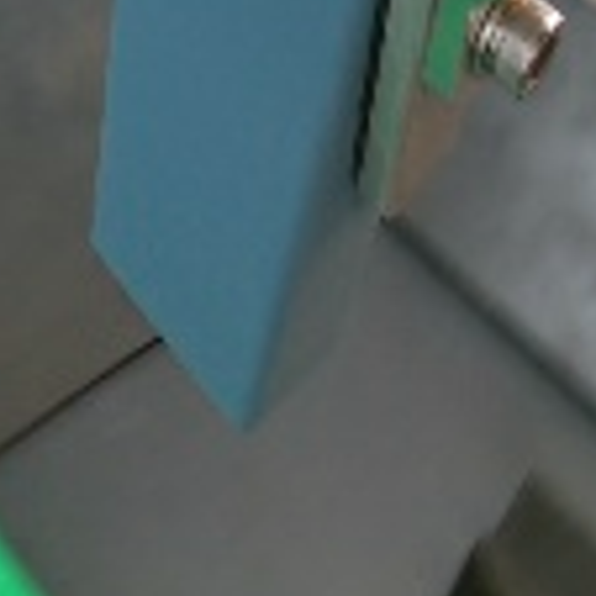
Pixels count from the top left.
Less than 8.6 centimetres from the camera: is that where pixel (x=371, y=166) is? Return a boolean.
False
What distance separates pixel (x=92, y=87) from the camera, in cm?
49.0 centimetres.
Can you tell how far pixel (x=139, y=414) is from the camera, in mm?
497 millimetres.
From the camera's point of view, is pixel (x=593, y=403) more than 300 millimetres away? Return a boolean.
True
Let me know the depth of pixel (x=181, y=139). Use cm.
14.2 centimetres.
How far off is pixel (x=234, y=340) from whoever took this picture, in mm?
149 millimetres.
